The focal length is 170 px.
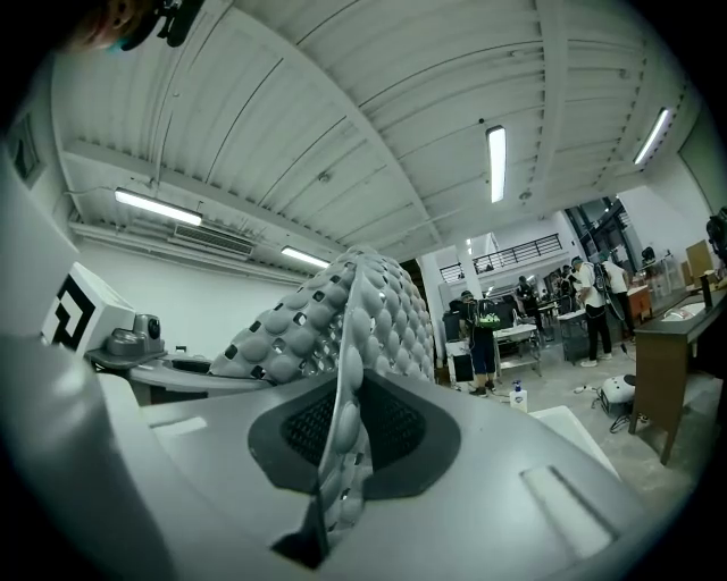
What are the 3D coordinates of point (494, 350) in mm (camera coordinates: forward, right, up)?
(2175, 2022, -974)

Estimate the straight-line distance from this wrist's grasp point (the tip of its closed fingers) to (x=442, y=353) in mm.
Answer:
3556

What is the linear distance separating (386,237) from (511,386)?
306.8 centimetres

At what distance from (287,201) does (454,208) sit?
2.555 metres

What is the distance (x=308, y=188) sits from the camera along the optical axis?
74.47 inches

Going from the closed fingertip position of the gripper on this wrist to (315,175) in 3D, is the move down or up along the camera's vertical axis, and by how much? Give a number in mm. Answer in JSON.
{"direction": "up", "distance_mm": 1323}

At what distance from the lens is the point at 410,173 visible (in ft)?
5.962

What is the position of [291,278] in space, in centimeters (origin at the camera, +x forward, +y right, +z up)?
(361.0, -158.1, 18.3)

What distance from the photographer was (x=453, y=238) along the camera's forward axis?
3.094m

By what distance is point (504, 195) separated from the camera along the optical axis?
2.146 m

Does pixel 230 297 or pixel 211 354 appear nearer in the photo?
pixel 211 354

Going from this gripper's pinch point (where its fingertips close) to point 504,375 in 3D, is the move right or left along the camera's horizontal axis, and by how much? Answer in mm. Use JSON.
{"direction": "right", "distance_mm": 2410}

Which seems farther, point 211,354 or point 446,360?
point 446,360

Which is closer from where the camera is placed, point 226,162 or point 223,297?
point 226,162

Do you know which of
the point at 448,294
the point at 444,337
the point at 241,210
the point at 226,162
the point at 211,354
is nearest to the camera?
the point at 226,162

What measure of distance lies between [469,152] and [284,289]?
13.626 feet

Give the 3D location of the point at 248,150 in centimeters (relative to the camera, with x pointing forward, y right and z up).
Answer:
(123.1, -113.4, 135.0)

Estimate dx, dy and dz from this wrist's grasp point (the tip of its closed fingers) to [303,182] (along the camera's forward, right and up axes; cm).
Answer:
(166.8, -69.0, 128.6)

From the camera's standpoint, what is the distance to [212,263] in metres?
2.339

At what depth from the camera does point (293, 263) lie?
145.75 inches

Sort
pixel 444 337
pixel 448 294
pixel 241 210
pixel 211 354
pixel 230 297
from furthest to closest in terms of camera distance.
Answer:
1. pixel 448 294
2. pixel 444 337
3. pixel 230 297
4. pixel 211 354
5. pixel 241 210

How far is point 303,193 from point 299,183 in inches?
6.63

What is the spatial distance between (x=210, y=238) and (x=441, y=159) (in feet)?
10.854

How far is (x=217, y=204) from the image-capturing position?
1561 mm

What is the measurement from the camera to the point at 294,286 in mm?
4051

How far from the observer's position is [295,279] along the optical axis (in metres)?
3.695

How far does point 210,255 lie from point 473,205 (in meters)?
4.385
